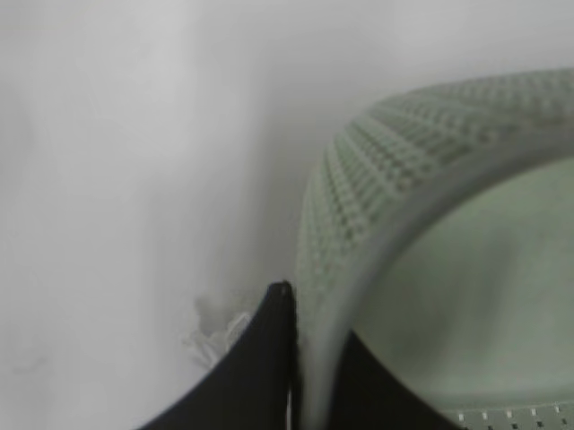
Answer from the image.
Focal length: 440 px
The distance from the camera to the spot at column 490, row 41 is 0.193 m.
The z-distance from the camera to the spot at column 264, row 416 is 0.064 m.
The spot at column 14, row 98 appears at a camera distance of 0.177 m.
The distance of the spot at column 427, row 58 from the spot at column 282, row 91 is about 0.064 m.
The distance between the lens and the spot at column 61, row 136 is 0.183 m.
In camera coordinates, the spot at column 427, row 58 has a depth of 0.191 m.
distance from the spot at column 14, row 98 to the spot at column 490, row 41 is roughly 0.199 m
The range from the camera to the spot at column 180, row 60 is 0.180 m.
